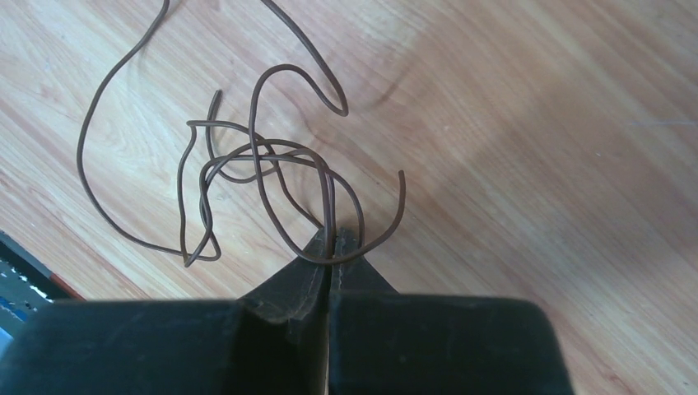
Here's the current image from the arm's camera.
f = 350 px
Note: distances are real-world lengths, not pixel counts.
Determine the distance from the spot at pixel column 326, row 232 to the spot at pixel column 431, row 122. 2.1 inches
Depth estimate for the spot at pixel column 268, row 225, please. 6.5 inches
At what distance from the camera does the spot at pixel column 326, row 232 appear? 5.0 inches
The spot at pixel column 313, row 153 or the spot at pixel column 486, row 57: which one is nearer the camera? The spot at pixel column 486, row 57
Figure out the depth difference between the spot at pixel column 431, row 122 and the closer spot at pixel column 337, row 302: 3.3 inches
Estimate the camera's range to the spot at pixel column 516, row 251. 5.0 inches
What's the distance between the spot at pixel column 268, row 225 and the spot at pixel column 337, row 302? 5.4 inches
